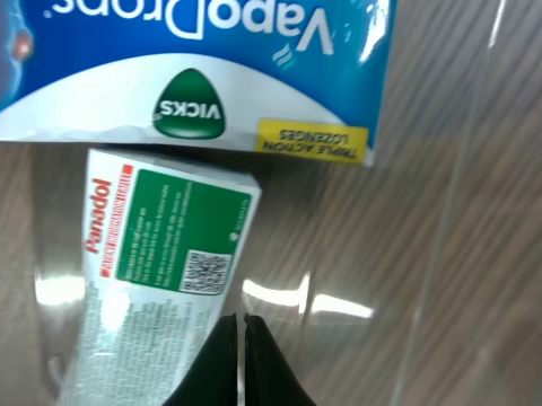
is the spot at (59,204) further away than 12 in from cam no
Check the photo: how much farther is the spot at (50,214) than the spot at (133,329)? approx. 0.8 in
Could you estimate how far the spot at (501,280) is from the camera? approx. 7.1 in
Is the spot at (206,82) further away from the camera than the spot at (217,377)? yes
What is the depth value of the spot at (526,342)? approx. 7.6 in
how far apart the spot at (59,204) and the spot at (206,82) approx. 3.3 in
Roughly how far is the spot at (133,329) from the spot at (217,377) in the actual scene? approx. 2.6 in
